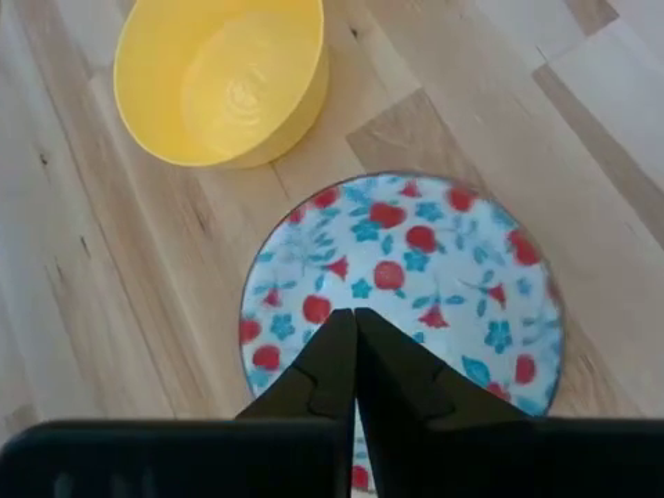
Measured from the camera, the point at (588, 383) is 19.2 cm away.
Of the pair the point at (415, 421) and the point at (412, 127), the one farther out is the point at (412, 127).
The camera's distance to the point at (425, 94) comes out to 23.0 cm.
